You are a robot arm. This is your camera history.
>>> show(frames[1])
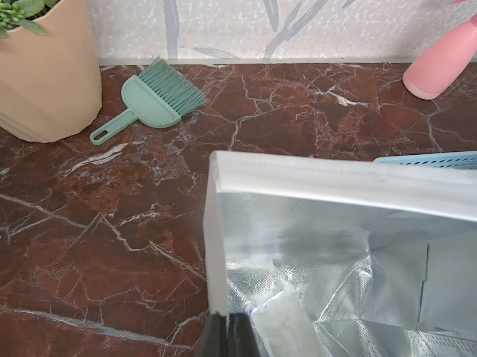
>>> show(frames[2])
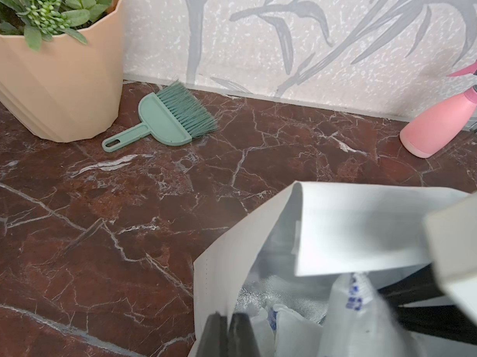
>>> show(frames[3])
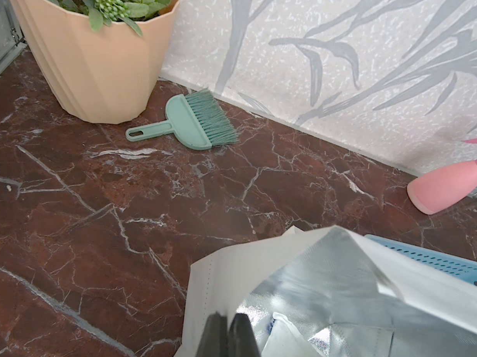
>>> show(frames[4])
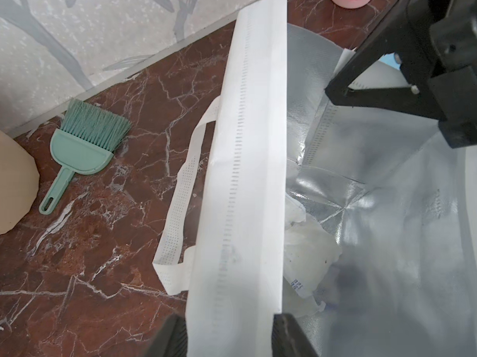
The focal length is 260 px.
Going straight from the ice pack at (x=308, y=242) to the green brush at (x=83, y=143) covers 401 mm.
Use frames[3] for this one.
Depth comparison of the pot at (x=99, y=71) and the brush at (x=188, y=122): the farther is the brush.
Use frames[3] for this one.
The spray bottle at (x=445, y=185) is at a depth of 578 mm.
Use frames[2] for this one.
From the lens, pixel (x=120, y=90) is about 413 mm away.
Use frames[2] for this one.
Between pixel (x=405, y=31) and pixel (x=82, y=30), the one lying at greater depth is pixel (x=405, y=31).
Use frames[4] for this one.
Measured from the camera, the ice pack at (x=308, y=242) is 338 mm away.
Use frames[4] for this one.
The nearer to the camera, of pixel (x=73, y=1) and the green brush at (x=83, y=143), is pixel (x=73, y=1).
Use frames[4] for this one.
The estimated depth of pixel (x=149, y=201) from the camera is 417 mm.
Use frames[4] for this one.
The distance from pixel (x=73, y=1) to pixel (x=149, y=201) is 307 mm.
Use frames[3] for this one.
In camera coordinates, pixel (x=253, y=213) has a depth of 444 mm.
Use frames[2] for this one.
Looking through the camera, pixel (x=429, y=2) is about 491 mm away.
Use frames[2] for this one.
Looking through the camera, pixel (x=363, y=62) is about 574 mm away.
